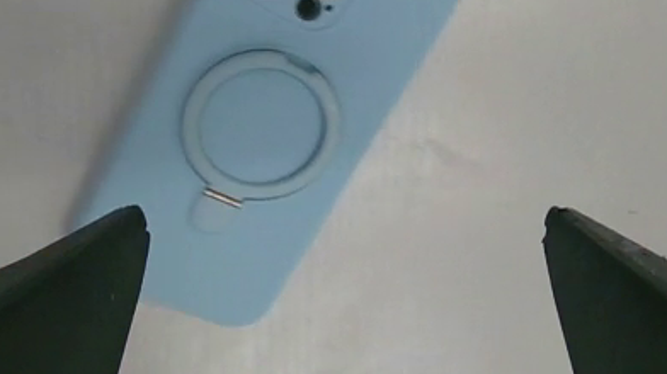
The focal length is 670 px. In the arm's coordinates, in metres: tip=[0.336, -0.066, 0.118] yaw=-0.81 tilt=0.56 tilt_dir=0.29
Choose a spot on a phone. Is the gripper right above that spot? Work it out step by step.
Phone: pixel (320, 5)
Where the gripper would land: (272, 90)
Gap right in the picture: about 0.018 m
Gap up in the picture: about 0.029 m
Picture right, in the arm's axes = (cos(yaw), sin(yaw)) = (cos(-0.81), sin(-0.81)) = (0.689, -0.724)
Picture up, in the arm's axes = (-sin(yaw), cos(yaw)) = (0.724, 0.689)
Move = gap right * picture right + gap up * picture up = 0.018 * (0.689, -0.724) + 0.029 * (0.724, 0.689) = (0.033, 0.007) m
New position = tip + move = (0.336, -0.066) + (0.033, 0.007) = (0.369, -0.059) m
Length of the move = sqrt(0.033^2 + 0.007^2) = 0.034 m
Lined up (within 0.02 m)? 0.034 >= 0.02, so no
